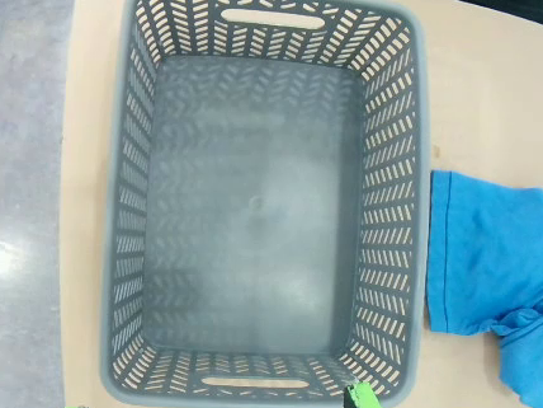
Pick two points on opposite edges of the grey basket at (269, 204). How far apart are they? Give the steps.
True size: about 21.9 cm
Edges: (110, 188), (427, 206)
Size in pixels = sqrt((427 - 110)^2 + (206 - 188)^2) = 318 px
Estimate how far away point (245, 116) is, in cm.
41.4
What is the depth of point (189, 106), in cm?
41.2
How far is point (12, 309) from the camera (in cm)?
128.4
